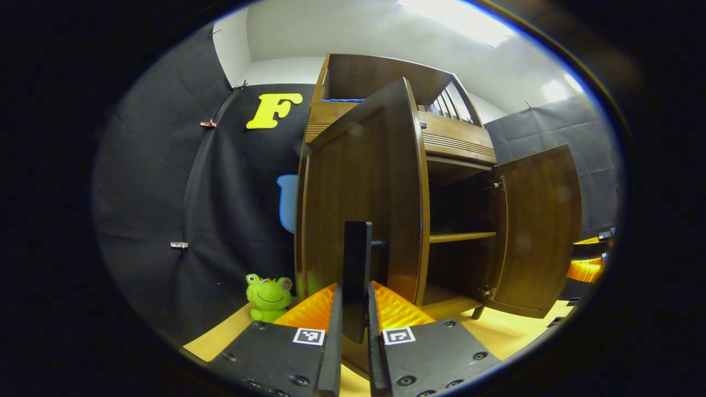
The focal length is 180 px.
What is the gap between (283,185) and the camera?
0.77m

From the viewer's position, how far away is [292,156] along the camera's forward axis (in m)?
0.80

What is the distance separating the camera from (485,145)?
1.356 feet

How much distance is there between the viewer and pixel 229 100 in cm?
74.3

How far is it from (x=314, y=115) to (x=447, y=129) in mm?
367

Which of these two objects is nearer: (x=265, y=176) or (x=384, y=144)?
(x=384, y=144)

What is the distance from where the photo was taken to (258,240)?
0.71 metres

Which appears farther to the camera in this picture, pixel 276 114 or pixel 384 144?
pixel 276 114

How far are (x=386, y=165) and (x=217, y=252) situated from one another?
888 millimetres

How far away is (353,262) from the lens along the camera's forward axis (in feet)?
0.41

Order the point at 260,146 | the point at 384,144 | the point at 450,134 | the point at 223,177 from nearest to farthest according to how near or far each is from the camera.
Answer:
the point at 384,144, the point at 450,134, the point at 223,177, the point at 260,146

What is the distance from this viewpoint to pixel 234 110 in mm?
747

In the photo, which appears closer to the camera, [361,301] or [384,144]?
[361,301]

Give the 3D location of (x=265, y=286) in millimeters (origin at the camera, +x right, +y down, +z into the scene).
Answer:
(-238, 270, 395)

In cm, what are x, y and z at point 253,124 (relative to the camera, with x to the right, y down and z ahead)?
(-52.9, -47.4, 76.4)

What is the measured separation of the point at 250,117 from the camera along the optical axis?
768 millimetres

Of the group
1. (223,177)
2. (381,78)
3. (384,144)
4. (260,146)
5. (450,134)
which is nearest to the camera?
(384,144)

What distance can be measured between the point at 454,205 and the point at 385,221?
25.13 inches

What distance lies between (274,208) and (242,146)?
16.04 inches

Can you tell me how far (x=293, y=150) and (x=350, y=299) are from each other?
0.84m

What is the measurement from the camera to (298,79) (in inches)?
38.86

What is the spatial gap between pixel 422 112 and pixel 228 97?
1.16 meters

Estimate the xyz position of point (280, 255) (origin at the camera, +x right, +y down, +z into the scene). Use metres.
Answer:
(-0.325, 0.282, 0.729)
